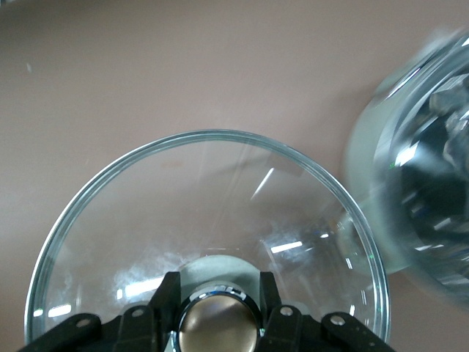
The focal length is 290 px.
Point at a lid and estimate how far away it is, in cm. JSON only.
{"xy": [118, 238], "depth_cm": 23.5}
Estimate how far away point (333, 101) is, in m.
0.352
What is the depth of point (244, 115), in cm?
37.1
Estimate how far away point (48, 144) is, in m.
0.421
